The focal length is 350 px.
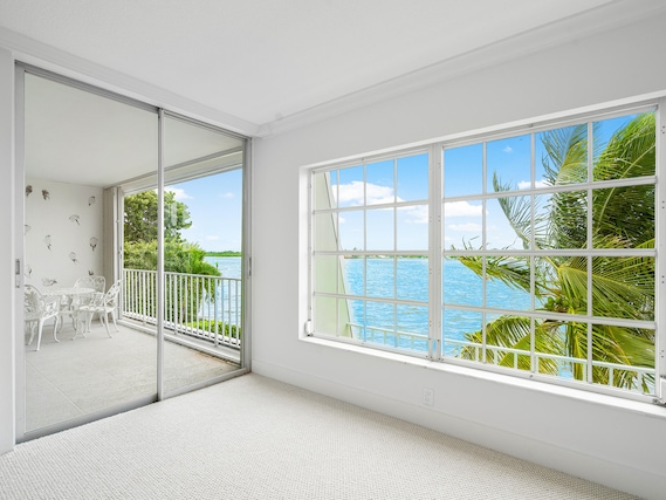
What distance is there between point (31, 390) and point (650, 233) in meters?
4.21

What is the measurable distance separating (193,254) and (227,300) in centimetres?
65

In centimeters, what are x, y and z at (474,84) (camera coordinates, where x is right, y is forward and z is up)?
(91, 227, 106)

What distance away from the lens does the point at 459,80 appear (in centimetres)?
234

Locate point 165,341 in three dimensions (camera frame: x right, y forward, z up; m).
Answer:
(-1.40, 2.97, -0.77)

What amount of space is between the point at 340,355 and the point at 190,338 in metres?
1.39

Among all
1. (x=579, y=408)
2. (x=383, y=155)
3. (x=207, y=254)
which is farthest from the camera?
(x=207, y=254)

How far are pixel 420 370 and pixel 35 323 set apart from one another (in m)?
2.60

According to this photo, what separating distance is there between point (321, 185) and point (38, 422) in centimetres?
274

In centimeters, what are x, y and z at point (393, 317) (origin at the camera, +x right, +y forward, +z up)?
(49, 281, -54)

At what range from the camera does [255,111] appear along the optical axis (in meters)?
3.16

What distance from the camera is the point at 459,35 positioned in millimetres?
2037

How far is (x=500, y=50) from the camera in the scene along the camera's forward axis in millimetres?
2106

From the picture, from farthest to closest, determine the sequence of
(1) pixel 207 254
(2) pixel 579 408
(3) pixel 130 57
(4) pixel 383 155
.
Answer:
(1) pixel 207 254, (4) pixel 383 155, (3) pixel 130 57, (2) pixel 579 408

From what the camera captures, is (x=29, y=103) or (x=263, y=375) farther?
(x=263, y=375)

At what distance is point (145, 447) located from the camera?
2186 millimetres

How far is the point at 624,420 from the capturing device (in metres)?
1.79

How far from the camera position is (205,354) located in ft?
11.0

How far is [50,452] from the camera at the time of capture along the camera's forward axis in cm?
213

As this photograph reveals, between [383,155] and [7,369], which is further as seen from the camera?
[383,155]

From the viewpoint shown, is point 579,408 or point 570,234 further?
point 570,234

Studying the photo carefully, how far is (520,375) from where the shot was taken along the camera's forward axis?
2.20 meters

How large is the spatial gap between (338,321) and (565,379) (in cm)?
173
